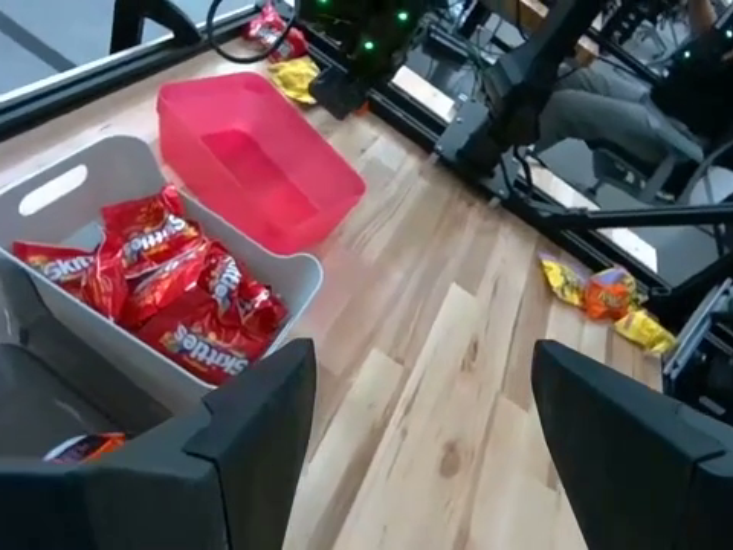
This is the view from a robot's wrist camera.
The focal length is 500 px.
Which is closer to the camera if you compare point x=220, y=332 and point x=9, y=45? point x=220, y=332
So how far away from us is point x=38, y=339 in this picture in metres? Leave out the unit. 0.337
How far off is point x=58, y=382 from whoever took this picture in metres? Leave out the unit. 0.338
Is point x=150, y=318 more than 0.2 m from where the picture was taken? Yes.
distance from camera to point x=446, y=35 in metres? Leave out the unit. 2.562
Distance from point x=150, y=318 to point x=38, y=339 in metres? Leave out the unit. 0.076
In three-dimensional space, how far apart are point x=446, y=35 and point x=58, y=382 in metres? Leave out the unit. 2.660
